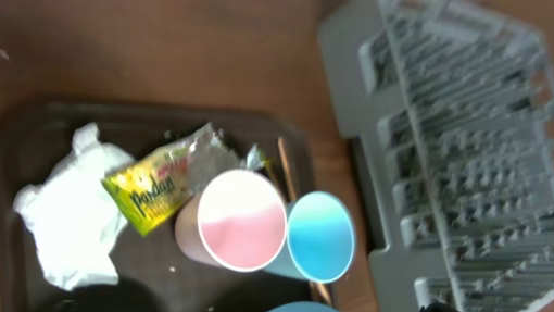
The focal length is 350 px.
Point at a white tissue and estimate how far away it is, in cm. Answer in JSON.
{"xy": [70, 212], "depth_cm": 26.5}
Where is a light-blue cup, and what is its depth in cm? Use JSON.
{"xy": [315, 256], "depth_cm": 32.8}
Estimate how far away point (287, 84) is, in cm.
43.7
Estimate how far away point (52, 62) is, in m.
0.30
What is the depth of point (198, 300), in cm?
32.2
